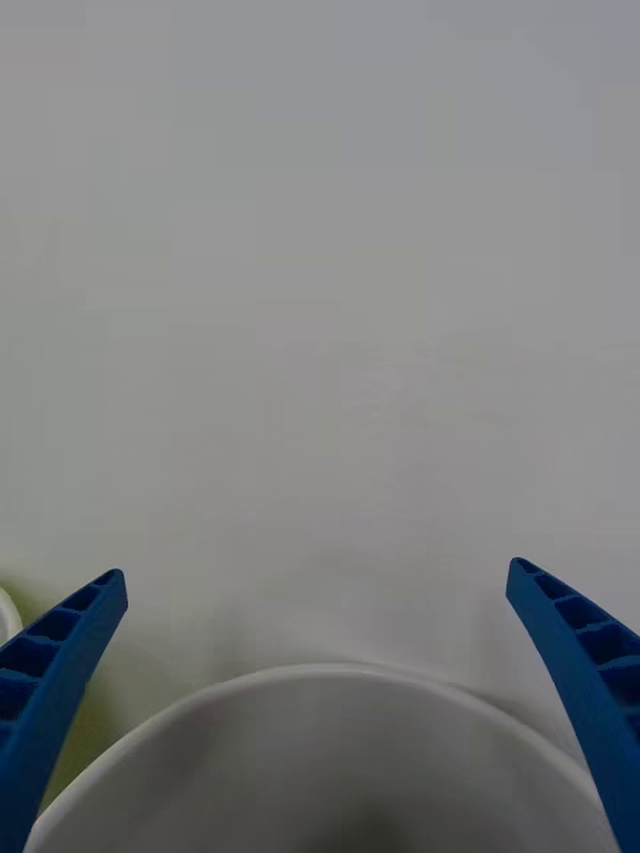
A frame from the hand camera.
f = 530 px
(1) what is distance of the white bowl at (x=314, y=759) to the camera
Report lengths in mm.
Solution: 223
